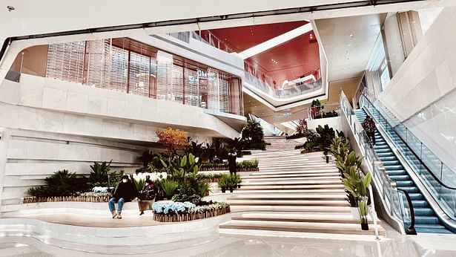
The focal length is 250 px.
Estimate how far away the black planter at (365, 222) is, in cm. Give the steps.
Edges: (363, 217), (365, 230)
True size ≈ 27.8 cm
Apparent size = √((365 - 363)² + (230 - 217)²) = 13 px
Distance from the camera = focal length × true size / apparent size = 250 × 27.8 / 13 = 534.6 cm
